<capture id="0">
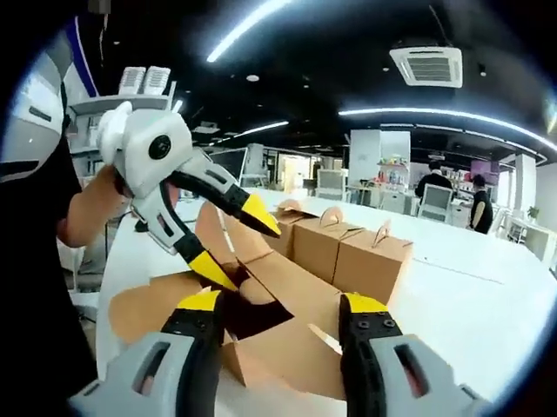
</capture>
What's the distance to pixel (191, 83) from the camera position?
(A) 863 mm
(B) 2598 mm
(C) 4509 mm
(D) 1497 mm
(B)

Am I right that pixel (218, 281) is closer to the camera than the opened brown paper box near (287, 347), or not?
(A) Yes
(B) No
(B)

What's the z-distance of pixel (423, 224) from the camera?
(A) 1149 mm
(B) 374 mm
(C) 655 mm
(C)

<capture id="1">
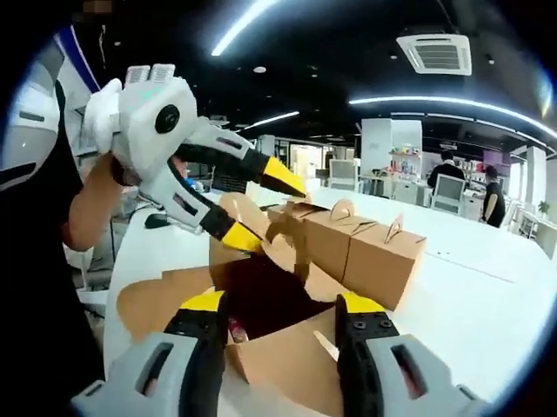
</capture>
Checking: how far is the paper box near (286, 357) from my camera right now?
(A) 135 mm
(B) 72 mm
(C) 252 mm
(B)

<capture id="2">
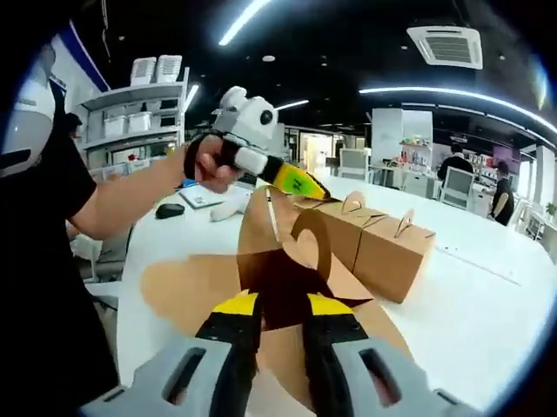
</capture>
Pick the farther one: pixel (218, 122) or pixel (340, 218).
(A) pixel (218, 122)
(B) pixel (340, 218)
(B)

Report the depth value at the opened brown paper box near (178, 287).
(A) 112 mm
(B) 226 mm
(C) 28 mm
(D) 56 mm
(B)

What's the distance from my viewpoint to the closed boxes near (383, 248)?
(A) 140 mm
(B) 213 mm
(B)

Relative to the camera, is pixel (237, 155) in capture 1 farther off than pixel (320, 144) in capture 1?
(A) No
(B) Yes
(A)

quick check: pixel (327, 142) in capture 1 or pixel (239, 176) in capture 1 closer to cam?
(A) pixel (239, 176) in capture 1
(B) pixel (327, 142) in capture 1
(A)

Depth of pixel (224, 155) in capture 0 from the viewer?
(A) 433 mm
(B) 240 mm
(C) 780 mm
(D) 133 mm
(C)

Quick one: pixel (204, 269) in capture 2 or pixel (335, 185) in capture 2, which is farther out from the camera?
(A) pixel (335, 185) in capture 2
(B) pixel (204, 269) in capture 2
(A)

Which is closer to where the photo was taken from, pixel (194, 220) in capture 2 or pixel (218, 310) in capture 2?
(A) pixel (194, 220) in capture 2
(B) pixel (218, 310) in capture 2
(B)

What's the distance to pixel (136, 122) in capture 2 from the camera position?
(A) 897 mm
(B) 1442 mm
(B)

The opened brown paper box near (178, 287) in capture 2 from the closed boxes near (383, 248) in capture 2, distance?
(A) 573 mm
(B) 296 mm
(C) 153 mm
(B)

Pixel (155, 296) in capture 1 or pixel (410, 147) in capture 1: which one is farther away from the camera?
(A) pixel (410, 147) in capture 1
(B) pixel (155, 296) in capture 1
(A)

